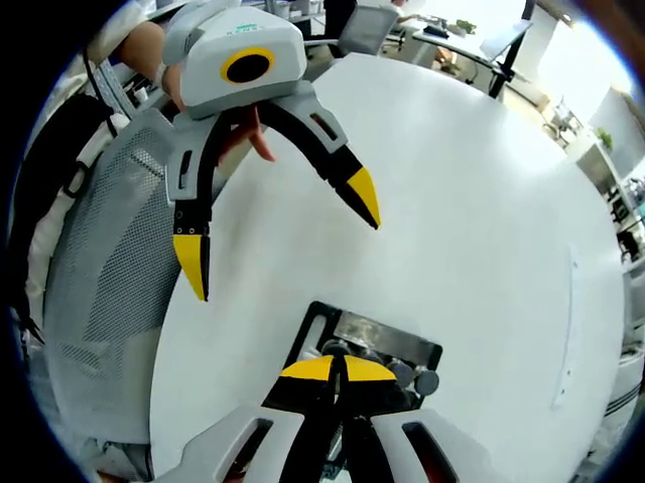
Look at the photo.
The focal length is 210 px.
Input: Does the camera see the point at <377, 115> at a greater distance than the point at <320, 358>?
Output: yes
Input: Give the range difference of the point at <399, 81> relative to the point at <470, 296>. Give it in centimetres. No need to be exact. Number only.
Output: 15
Input: Could you tell me how far apart the point at <320, 358> and the point at <503, 197> really are (centimetres)? No need to be exact. Number only.
Output: 34
Input: Let me know the depth of the point at <307, 323>. Give it in centimetres. No need to be exact. Number only.
Output: 19
Input: Estimate depth: the point at <503, 197>. Give it in centimetres. No need to be exact. Number only.
Output: 24
Input: How far away from the viewer does the point at <241, 400> sit (centimetres)? No need to be exact. Number only.
Output: 17
